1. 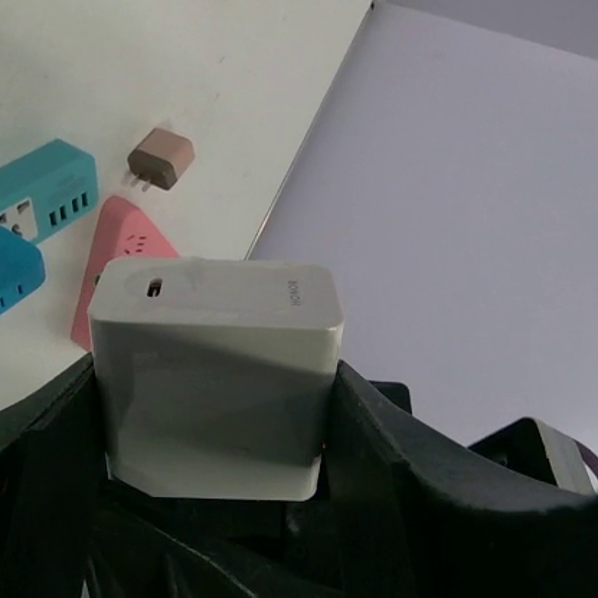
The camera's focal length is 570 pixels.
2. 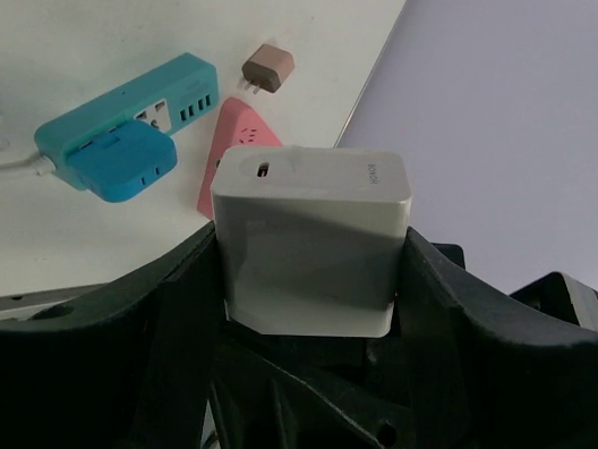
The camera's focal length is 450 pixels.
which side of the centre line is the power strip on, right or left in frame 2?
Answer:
Left.
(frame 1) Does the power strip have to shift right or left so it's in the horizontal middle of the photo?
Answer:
Right.
